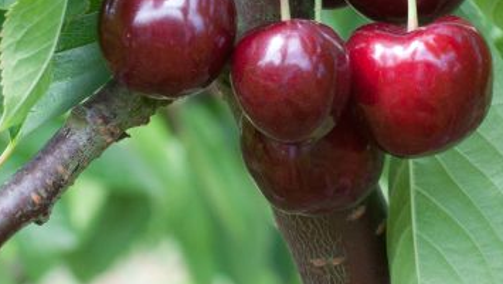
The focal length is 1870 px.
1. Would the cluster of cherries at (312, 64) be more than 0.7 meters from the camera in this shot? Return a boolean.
false
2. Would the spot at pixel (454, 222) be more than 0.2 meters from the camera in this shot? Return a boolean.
true
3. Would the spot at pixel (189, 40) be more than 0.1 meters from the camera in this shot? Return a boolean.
true
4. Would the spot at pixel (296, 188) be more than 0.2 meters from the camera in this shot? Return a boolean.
true
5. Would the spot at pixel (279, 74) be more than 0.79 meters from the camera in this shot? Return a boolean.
false
